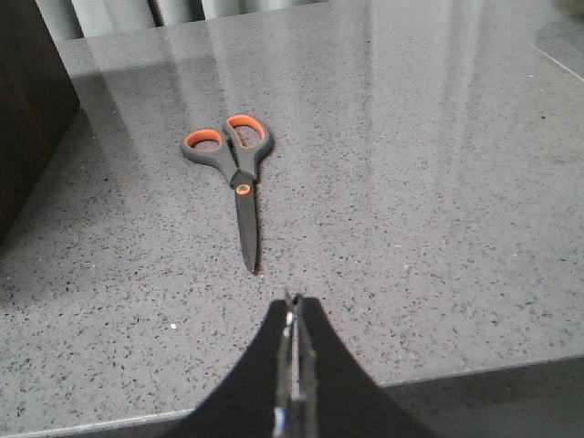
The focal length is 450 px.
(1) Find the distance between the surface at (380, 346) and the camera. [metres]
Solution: 0.236
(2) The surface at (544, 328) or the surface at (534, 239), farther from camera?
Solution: surface at (534, 239)
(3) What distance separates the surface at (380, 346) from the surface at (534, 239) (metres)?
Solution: 0.126
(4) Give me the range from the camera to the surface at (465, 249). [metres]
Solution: 0.280
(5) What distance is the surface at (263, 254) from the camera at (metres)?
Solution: 0.298
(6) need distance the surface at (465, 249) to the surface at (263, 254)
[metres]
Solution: 0.129
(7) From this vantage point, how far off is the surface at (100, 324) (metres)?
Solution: 0.267
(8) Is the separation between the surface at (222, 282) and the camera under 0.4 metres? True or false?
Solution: true
